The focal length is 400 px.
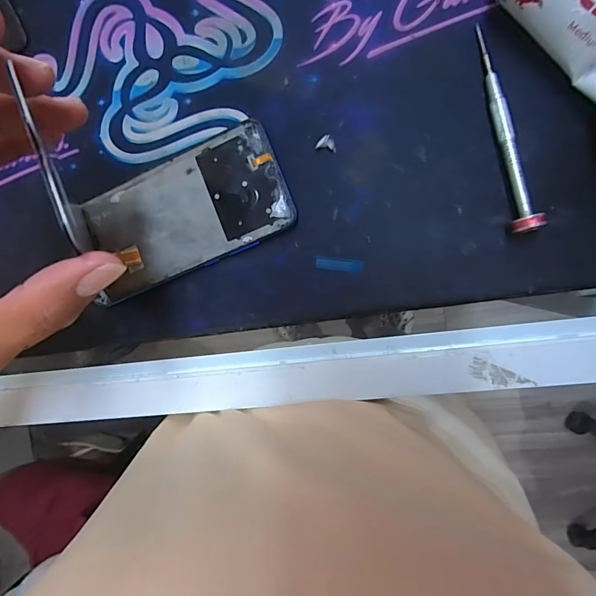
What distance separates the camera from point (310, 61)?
0.251 metres

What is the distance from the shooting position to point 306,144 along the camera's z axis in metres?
0.252

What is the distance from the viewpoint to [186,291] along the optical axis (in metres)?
0.275

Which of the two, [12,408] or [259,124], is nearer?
[259,124]

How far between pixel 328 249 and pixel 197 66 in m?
0.149

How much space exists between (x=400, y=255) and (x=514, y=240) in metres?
0.066

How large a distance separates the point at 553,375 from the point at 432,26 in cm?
22.2

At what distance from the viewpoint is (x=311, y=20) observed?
250 millimetres

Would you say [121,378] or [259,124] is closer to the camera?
[259,124]

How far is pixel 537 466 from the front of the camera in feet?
4.207

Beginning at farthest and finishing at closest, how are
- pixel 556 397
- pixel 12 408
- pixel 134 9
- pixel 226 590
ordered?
1. pixel 556 397
2. pixel 12 408
3. pixel 134 9
4. pixel 226 590

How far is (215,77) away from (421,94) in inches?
5.21

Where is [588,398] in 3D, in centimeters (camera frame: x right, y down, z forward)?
(89.9, 31.0, 123.0)

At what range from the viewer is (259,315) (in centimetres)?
26.8

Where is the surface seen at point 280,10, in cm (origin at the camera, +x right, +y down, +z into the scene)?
(-1.1, -18.2, 25.2)

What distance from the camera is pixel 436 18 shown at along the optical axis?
239 mm

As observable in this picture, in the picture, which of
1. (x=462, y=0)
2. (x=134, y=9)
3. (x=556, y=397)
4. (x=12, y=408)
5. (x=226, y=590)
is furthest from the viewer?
(x=556, y=397)

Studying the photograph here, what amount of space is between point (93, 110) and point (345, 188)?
183mm

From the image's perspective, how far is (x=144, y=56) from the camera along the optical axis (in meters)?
0.269

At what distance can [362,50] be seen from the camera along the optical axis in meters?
0.246

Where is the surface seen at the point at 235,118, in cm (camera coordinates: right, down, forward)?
(-4.1, -11.6, 25.7)

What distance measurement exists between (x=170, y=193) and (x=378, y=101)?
0.478 feet

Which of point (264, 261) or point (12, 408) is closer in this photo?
point (264, 261)
